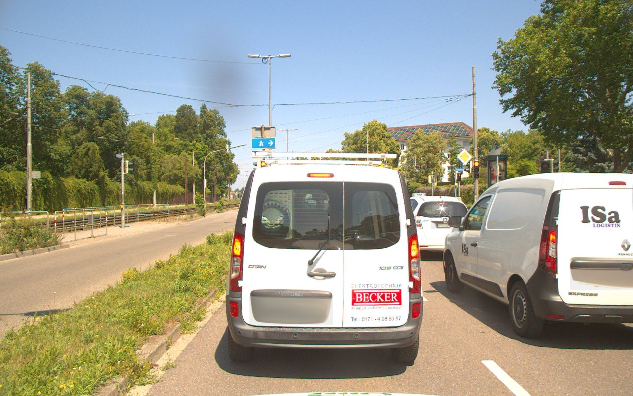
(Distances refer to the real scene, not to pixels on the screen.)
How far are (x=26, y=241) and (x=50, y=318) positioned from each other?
34.5 feet

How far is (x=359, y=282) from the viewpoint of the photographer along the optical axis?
14.4 ft

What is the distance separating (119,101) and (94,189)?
61.0 feet

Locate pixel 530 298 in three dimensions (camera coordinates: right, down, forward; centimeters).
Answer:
(229, 108, 584)

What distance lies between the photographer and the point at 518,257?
6.15 meters

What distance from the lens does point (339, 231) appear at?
4378mm

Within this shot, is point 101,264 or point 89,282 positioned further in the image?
point 101,264

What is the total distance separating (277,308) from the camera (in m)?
4.34

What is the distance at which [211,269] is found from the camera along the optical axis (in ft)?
29.4

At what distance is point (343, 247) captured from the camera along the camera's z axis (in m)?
4.51

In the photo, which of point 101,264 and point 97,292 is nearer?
point 97,292

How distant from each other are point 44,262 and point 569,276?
1203 centimetres

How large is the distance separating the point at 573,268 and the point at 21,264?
1206 cm

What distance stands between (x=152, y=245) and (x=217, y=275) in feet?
30.2

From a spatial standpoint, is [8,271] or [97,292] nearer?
[97,292]

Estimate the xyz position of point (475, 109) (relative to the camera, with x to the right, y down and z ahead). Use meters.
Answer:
(11.80, -6.19, 40.69)

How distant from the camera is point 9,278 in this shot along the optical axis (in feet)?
33.5

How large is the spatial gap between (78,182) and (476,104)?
37.0 m

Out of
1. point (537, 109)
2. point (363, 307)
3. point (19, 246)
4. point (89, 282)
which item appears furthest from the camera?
point (537, 109)

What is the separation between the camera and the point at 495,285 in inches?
268

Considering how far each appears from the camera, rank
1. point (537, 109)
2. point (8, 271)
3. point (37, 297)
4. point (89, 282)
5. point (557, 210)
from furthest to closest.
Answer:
point (537, 109)
point (8, 271)
point (89, 282)
point (37, 297)
point (557, 210)

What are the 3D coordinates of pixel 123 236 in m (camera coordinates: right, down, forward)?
(-7.90, 1.60, 21.27)

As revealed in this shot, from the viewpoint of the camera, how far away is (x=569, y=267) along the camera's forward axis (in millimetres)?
5422
